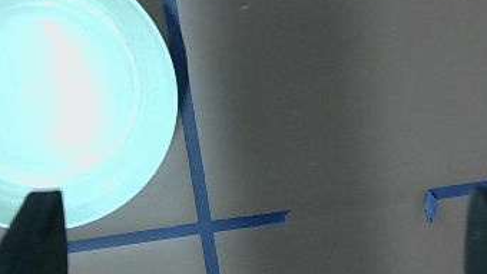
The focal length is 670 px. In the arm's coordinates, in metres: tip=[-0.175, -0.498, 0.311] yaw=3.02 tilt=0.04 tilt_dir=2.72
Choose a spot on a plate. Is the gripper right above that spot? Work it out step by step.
Plate: pixel (30, 76)
Going straight down, the gripper lands at: (228, 3)
Gap right in the image ≈ -0.139 m
Gap up in the image ≈ -0.049 m
Image right, in the arm's axes = (cos(yaw), sin(yaw)) = (cos(3.02), sin(3.02)) = (-0.993, 0.121)
Image up, in the arm's axes = (-sin(yaw), cos(yaw)) = (-0.121, -0.993)
Move = gap right × image right + gap up × image up = -0.139 × (-0.993, 0.121) + (-0.049) × (-0.121, -0.993) = (0.144, 0.032) m
Target = tip + move = (-0.175, -0.498) + (0.144, 0.032) = (-0.031, -0.466) m
Length of the move = √(0.144² + 0.032²) = 0.148 m
Lined up (within 0.02 m)? 0.148 ≥ 0.02, so no
